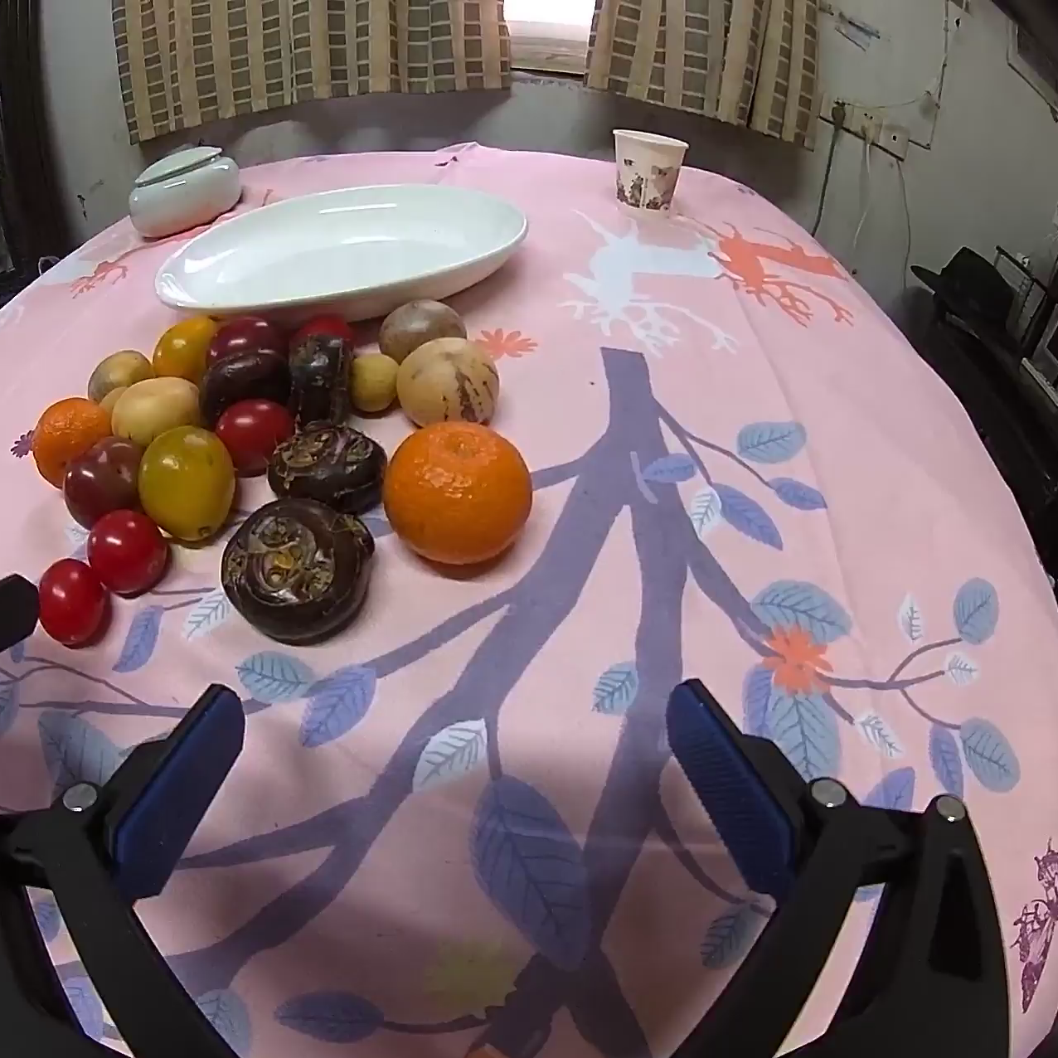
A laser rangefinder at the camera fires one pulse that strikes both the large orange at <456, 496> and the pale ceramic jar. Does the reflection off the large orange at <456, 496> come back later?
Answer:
no
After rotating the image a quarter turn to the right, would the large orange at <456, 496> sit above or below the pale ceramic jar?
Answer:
below
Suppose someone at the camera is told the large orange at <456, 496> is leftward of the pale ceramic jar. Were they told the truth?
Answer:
no
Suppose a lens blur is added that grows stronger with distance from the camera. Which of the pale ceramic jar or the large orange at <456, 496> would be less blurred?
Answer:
the large orange
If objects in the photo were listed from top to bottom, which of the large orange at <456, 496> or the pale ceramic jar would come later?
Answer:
the large orange
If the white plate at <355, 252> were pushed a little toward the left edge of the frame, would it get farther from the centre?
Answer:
yes
